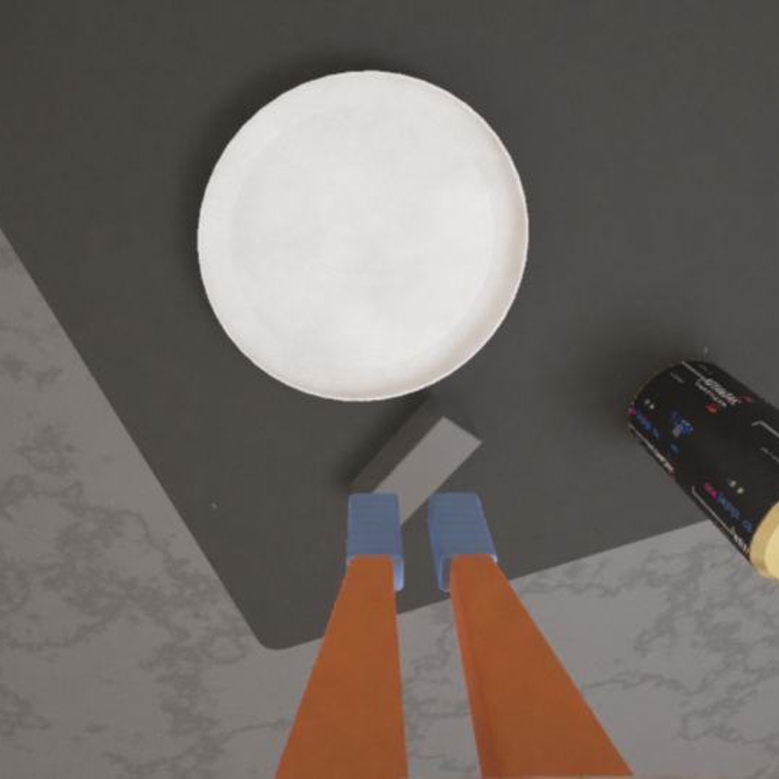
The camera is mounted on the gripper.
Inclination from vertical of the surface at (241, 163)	61°
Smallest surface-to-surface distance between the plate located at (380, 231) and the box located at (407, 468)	1.7 centimetres
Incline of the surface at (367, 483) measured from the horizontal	90°
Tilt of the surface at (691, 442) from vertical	0°
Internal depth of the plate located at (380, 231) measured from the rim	1.4 centimetres
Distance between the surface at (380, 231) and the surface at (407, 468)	13.4 centimetres
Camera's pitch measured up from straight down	30°
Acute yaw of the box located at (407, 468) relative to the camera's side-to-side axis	51°
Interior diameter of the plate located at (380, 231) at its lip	15.9 centimetres
